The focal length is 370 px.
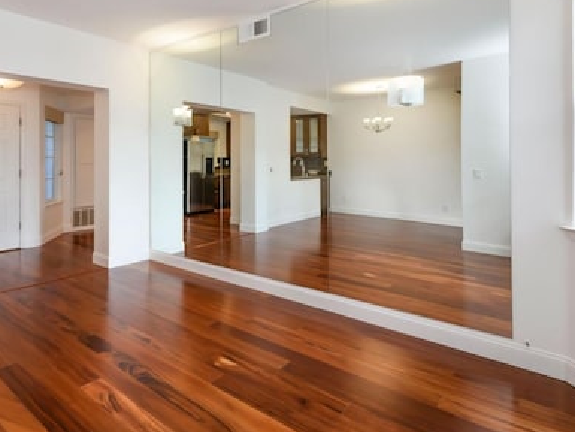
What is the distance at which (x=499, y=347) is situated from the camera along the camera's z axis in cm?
270

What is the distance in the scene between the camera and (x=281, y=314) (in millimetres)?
3162

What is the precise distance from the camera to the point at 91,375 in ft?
6.63

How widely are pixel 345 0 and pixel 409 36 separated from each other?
25.1 inches

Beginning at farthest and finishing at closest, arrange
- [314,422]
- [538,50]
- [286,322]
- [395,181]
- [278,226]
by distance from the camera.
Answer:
1. [278,226]
2. [395,181]
3. [286,322]
4. [538,50]
5. [314,422]

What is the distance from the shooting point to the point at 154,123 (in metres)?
4.37

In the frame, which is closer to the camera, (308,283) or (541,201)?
(541,201)

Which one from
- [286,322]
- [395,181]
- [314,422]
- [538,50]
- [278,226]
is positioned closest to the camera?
[314,422]

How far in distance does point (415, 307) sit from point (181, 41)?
360 cm

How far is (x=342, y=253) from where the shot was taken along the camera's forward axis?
3.83 metres

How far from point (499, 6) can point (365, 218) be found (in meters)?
1.90

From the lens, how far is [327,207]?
3.79m

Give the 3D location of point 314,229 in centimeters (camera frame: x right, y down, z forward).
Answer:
(23, 12, 400)

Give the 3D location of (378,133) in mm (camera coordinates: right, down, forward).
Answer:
(758, -746, 3435)

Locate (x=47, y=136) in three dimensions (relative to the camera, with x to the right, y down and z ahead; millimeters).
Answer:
(-3833, -1252, 5135)

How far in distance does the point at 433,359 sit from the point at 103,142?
3743mm

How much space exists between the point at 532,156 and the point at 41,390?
3.09 meters

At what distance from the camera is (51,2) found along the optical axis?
269cm

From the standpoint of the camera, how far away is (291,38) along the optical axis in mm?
3584

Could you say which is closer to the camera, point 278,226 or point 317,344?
point 317,344

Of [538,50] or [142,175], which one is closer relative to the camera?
[538,50]

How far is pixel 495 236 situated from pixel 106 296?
10.2 ft

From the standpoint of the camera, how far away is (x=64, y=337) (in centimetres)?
241
